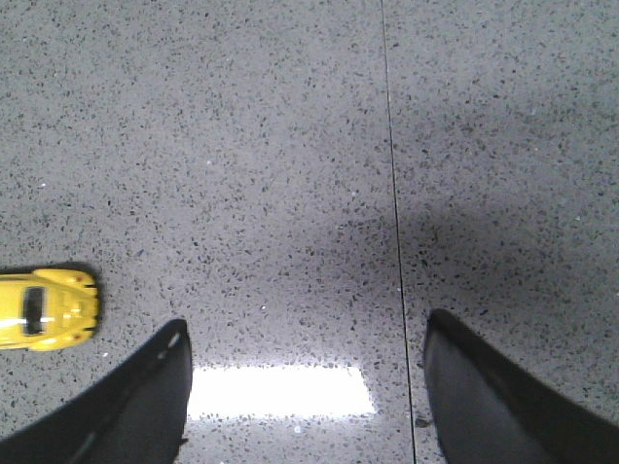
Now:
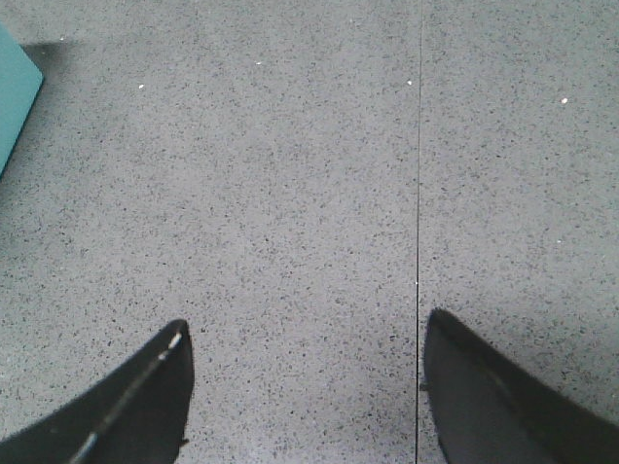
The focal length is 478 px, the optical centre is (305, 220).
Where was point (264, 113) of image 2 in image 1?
[159, 46]
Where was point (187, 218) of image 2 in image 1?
[78, 221]
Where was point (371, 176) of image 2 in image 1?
[326, 140]
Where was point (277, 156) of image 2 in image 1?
[190, 116]
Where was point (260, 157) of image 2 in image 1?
[165, 119]
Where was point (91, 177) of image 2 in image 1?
out of view
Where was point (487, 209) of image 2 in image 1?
[484, 179]
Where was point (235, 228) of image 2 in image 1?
[148, 231]
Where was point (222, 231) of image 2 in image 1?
[131, 236]
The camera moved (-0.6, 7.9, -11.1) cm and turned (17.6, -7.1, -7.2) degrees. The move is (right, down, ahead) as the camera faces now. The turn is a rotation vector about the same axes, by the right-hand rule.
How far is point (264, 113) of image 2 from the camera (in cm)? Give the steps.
Same point in image 1: (159, 46)
Lens distortion: small
Corrected for the turn = (159, 46) rotated by (-17.6, 7.1, 7.2) degrees = (241, 191)
Shift in y = 191 - 113 = 78 px
Pixels from centre = 191 - 220 = -29 px
Depth = (focal length × move down - pixels from centre × move ahead) / shift = (478 × 7.9 - (-29) × (-11.1)) / 78 = (3776.2 - 321.9) / 78 = 3454.3 / 78 = 44.3 cm
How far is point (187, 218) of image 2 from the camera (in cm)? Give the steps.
Same point in image 1: (78, 221)
Lens distortion: small
Corrected for the turn = (78, 221) rotated by (-17.6, 7.1, 7.2) degrees = (132, 343)
Shift in y = 343 - 218 = 125 px
Pixels from centre = 343 - 220 = 123 px
Depth = (focal length × move down - pixels from centre × move ahead) / shift = (478 × 7.9 - 123 × (-11.1)) / 125 = (3776.2 - (-1365.3)) / 125 = 5141.5 / 125 = 41.1 cm
